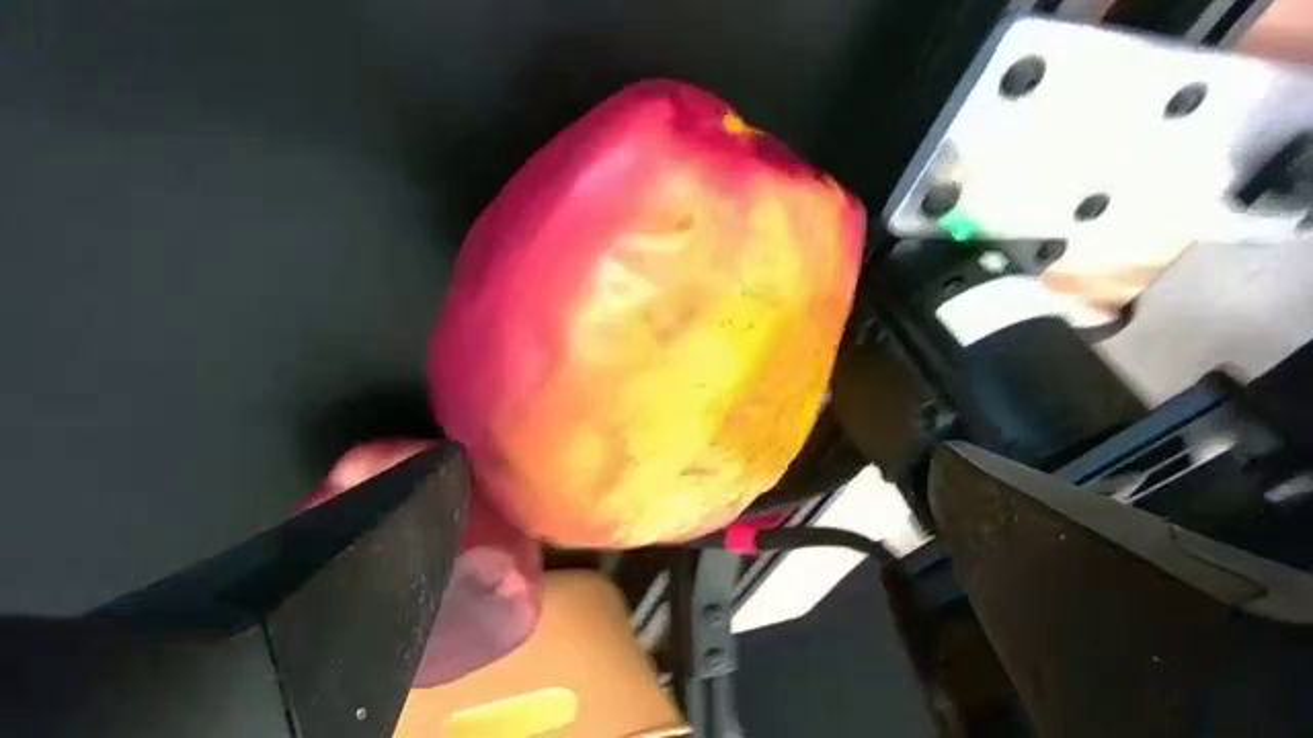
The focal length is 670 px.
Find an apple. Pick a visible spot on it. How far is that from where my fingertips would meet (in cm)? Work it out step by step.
Where the fingertips would meet: pixel (719, 484), depth ≈ 10.9 cm
Apple: pixel (647, 308), depth ≈ 10.7 cm
Forward = object depth - fingertip depth = 10.7 - 10.9 = -0.2 cm
Right of the fingertips ≈ -1.2 cm
Down from the fingertips ≈ -2.9 cm
Total distance = sqrt(forward^2 + right^2 + down^2) = sqrt((-0.2)^2 + (-1.2)^2 + (-2.9)^2) = 3.1 cm
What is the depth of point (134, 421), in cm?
16.1
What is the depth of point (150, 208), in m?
0.12
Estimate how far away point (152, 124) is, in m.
0.11
